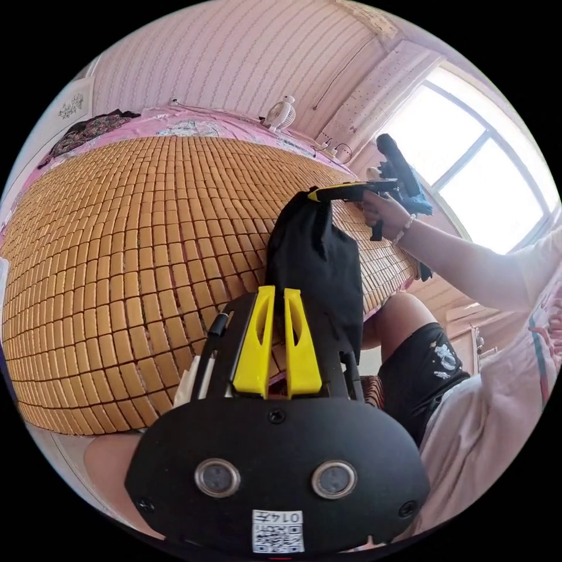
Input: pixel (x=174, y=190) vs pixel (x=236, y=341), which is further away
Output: Pixel (x=174, y=190)
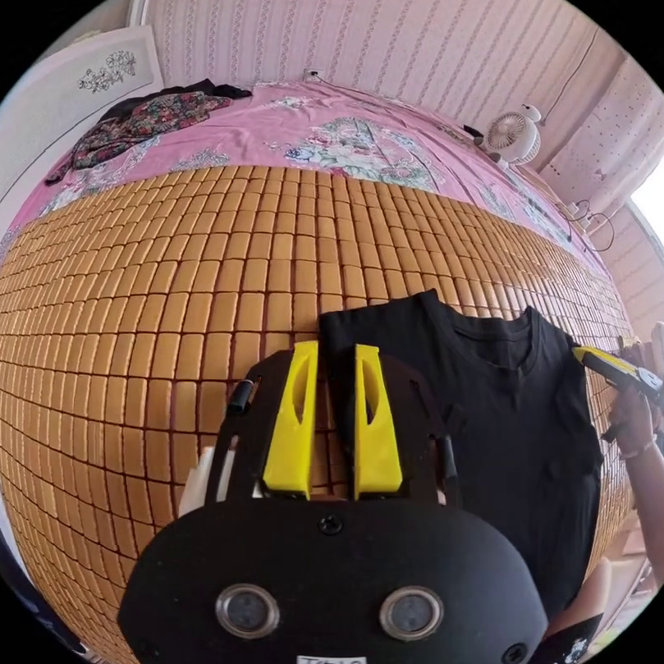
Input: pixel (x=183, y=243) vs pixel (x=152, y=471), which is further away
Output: Pixel (x=183, y=243)
